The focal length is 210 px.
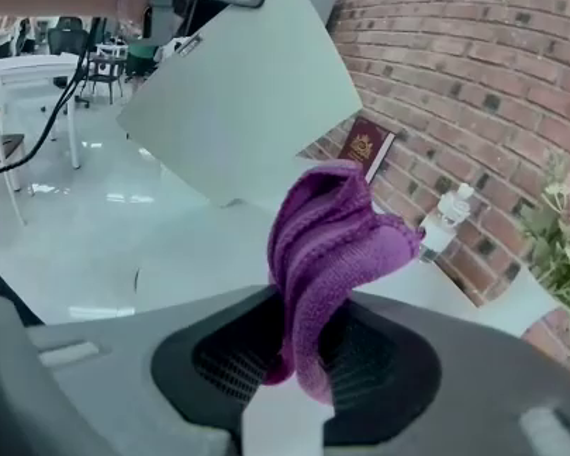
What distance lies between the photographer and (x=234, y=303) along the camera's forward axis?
0.302 ft

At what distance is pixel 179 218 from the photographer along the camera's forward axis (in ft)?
1.18

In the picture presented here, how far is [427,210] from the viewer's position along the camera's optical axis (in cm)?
50.1

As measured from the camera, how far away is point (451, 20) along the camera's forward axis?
0.30 meters

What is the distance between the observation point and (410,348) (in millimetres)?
56

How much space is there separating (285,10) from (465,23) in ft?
1.80

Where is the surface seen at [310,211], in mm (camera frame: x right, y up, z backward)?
(11, 7, -95)

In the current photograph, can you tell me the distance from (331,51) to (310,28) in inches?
1.75

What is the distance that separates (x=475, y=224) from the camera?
392mm

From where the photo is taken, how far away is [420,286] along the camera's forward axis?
40.1 cm

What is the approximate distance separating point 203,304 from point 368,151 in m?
0.66

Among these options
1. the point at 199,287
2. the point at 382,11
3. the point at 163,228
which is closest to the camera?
the point at 199,287

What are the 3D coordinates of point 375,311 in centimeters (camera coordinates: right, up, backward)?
(3.3, -3.3, -7.7)

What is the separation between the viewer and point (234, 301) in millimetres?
94

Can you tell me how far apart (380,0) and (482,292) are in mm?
1034

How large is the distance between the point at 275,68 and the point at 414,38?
570 millimetres

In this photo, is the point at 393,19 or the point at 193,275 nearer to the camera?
the point at 193,275

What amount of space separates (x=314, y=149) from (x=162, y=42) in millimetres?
830

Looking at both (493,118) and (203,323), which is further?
(493,118)

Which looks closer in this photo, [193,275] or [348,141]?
[193,275]

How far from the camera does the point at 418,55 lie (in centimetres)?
42.6

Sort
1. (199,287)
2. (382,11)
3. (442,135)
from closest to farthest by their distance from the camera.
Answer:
(199,287)
(442,135)
(382,11)

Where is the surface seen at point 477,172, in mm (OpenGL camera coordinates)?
(445, 107, -369)
